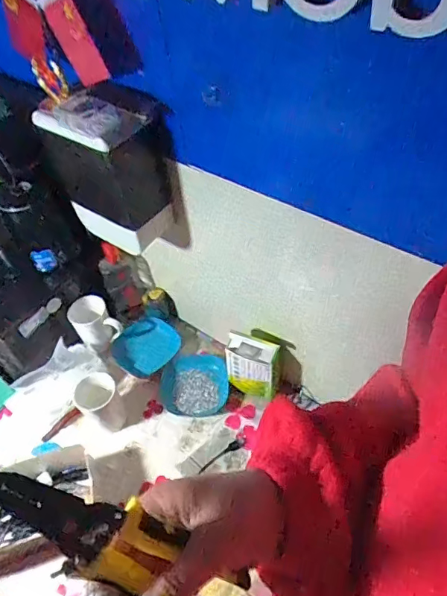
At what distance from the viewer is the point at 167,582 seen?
25.6 cm

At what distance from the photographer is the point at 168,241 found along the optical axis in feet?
2.807

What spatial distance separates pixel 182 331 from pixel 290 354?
0.267 meters

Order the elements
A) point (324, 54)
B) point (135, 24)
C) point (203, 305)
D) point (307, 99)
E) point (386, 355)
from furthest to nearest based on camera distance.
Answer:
1. point (203, 305)
2. point (386, 355)
3. point (135, 24)
4. point (307, 99)
5. point (324, 54)

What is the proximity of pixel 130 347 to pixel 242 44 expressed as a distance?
2.233ft

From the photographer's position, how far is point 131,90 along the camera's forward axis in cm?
61.2

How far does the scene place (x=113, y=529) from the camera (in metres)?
0.261

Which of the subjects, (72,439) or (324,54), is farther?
(72,439)

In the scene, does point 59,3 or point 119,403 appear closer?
point 59,3

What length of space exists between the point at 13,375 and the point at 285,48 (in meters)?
0.879

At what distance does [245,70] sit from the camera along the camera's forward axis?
50.6 cm

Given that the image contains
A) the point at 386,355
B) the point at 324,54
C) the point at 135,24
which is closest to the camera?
the point at 324,54

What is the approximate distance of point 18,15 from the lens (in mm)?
633

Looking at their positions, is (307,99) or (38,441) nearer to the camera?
(307,99)

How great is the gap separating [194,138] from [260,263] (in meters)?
0.249

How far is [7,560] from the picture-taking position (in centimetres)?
78.4

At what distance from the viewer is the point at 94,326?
3.252ft

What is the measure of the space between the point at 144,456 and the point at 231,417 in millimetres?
181

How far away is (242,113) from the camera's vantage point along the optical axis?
1.893 feet

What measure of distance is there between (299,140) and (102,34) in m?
0.291

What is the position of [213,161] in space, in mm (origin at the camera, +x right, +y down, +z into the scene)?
(-15, -198, 674)

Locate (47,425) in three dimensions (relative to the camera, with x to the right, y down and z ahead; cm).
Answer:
(-34.1, 24.7, 90.2)

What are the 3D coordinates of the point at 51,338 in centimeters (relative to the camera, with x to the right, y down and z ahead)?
(-37.0, 8.7, 100.1)
